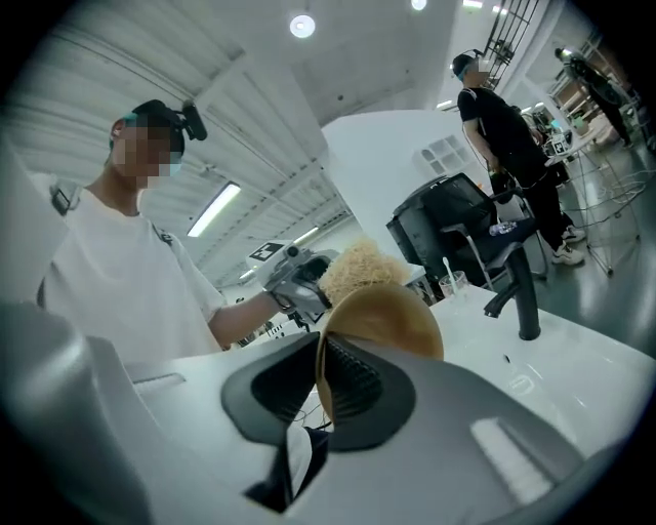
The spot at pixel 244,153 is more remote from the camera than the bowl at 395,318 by 1.5 m.
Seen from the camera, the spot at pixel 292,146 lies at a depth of 2.0 m.
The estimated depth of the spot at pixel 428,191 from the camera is 1.1 m.
